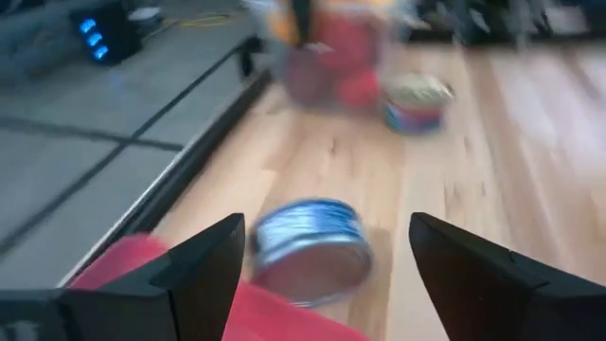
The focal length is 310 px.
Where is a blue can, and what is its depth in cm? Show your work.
Location: (308, 248)
Endpoints: (253, 267), (363, 232)
Span in the image = √((363 − 253)² + (267 − 232)²) = 115 px
Real span ≈ 7.3 cm
Depth = focal length × real span / span in the image = 310 × 7.3 / 115 = 19.7 cm
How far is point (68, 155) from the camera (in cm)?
187.4
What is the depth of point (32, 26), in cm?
266.4
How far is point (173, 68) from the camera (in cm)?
283.9
